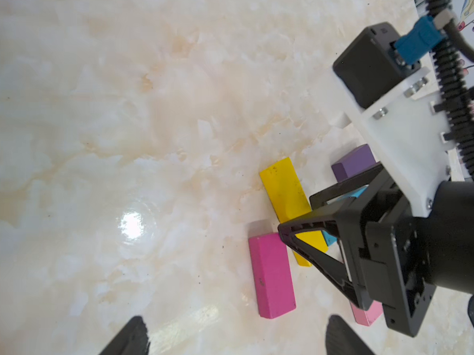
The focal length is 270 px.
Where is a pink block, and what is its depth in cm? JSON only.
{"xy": [274, 289], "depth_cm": 21.4}
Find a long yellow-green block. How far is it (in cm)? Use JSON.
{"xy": [279, 178], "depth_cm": 23.7}
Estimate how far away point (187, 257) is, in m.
0.196
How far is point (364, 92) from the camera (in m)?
0.125
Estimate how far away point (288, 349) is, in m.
0.227
